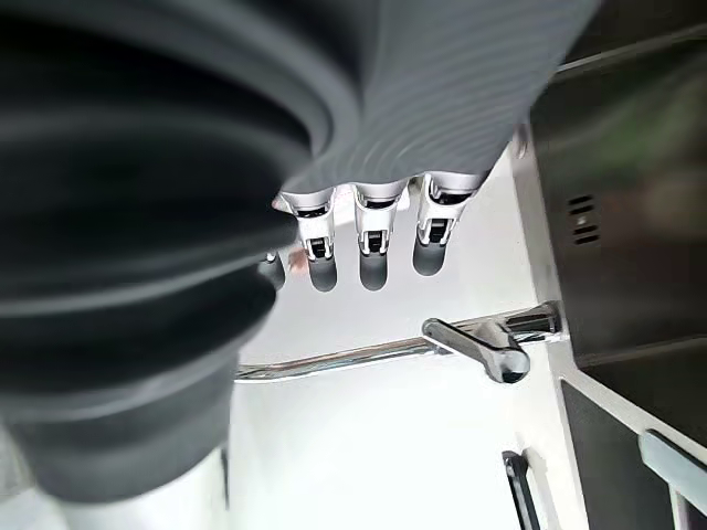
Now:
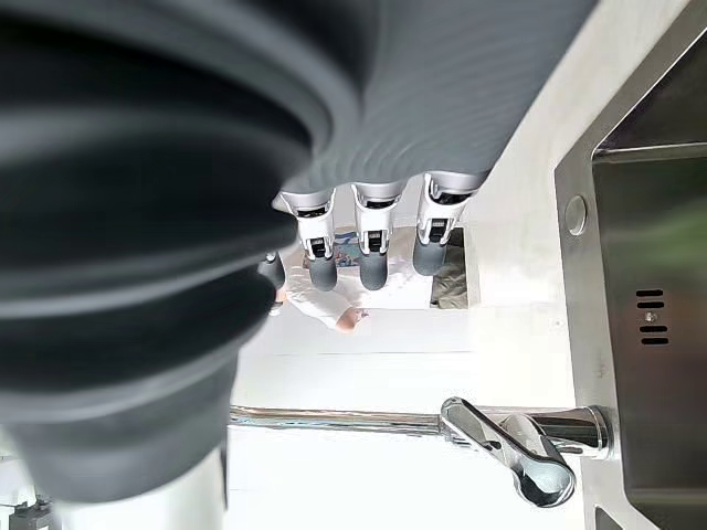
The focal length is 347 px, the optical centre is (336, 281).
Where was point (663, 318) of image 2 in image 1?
[593, 218]
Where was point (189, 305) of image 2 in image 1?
on the gripper
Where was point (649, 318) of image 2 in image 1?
[581, 221]
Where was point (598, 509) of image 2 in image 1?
[562, 381]
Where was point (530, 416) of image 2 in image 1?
[498, 320]
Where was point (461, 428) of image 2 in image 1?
[441, 341]
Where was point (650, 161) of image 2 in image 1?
[565, 83]
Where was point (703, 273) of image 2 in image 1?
[623, 172]
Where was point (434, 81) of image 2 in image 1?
on the gripper
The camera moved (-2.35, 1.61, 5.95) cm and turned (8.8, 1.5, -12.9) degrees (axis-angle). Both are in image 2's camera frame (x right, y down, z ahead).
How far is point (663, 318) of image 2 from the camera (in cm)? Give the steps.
Same point in image 1: (593, 218)
Lens distortion: small
Corrected for the turn = (593, 218) rotated by (-8.8, -1.5, 12.9) degrees = (580, 329)
Shift in x = 580 − 663 = -83 px
Pixels from centre = 580 − 336 = 244 px
Depth = (focal length × move right − pixels from centre × move ahead) / shift = (347 × (-2.35) − 244 × 5.95) / (-83) = (-815.45 − 1451.8) / (-83) = -2267.25 / (-83) = 27.3 cm
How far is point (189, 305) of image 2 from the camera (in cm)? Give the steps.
Same point in image 1: it moves with the camera, so can't triangulate
Depth by eye ≈ 6.0 cm
